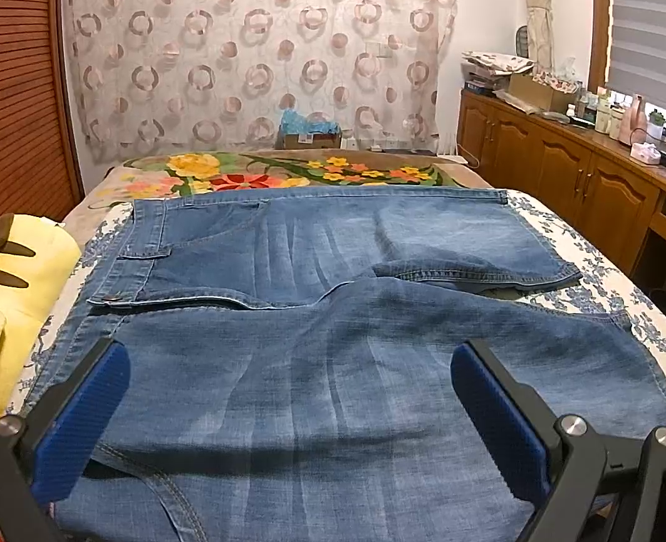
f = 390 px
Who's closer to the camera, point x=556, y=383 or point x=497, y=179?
Point x=556, y=383

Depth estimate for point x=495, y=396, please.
Approximately 8.5 centimeters

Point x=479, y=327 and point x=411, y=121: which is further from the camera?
Point x=411, y=121

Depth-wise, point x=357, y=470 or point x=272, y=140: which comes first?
Point x=357, y=470

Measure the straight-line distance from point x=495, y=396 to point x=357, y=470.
Approximately 14.4 centimeters

